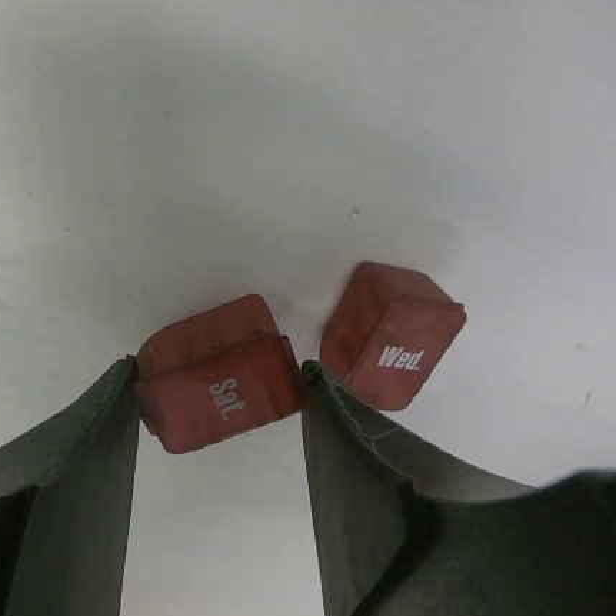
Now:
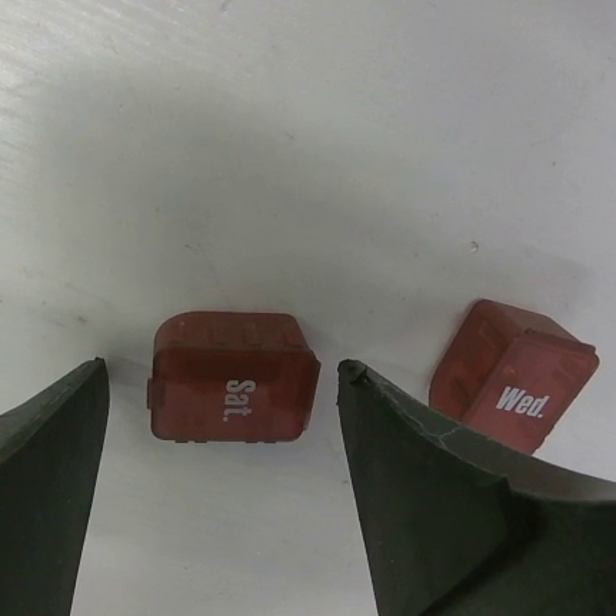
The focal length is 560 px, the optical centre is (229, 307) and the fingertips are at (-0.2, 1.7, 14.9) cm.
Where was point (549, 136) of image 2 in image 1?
[422, 104]
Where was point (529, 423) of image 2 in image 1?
[407, 376]
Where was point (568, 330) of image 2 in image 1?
[440, 286]
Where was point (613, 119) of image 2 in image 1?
[480, 86]
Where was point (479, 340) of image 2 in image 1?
[362, 303]
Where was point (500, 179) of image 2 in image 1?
[378, 148]
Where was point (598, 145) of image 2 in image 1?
[466, 111]
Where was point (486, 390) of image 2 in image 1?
[369, 350]
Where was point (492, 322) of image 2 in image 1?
[373, 286]
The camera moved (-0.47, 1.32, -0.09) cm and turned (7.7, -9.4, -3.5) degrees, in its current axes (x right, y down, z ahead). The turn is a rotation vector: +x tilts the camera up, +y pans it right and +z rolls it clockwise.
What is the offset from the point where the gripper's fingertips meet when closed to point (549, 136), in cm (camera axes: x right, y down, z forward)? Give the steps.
Match in image 1: (422, 104)
Lens distortion: small
Corrected for the turn = (422, 104) rotated by (-7.7, 9.4, 3.5) degrees = (533, 189)
Shift in y = 189 - 136 = 53 px
Pixels from centre = 189 - 307 = -118 px
Depth = (focal length × move down - pixels from centre × move ahead) / shift = (560 × 1.32 - (-118) × (-0.09)) / 53 = (739.2 - 10.62) / 53 = 728.58 / 53 = 13.7 cm
Right of the camera = (x - centre x) × depth / focal length = (549 - 229) × 13.7 / 560 = 7.8 cm
Down from the camera = (y - centre y) × depth / focal length = (136 - 307) × 13.7 / 560 = -4.2 cm
Offset = (right, down, depth) - fingertips = (7.8, -4.2, 13.7) - (-0.2, 1.7, 14.9) = (8.0, -5.9, -1.2) cm
Between the fingers? no
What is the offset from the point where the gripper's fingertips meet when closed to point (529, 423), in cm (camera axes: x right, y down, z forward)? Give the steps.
Match in image 1: (407, 376)
Lens distortion: small
Corrected for the turn = (407, 376) rotated by (-7.7, 9.4, 3.5) degrees = (514, 477)
Shift in y = 477 - 423 = 54 px
Pixels from centre = 477 - 307 = 170 px
Depth = (focal length × move down - pixels from centre × move ahead) / shift = (560 × 1.32 - 170 × (-0.09)) / 54 = (739.2 - (-15.3)) / 54 = 754.5 / 54 = 14.0 cm
Right of the camera = (x - centre x) × depth / focal length = (529 - 229) × 14.0 / 560 = 7.5 cm
Down from the camera = (y - centre y) × depth / focal length = (423 - 307) × 14.0 / 560 = 2.9 cm
Offset = (right, down, depth) - fingertips = (7.5, 2.9, 14.0) - (-0.2, 1.7, 14.9) = (7.7, 1.2, -0.9) cm
Between the fingers? no
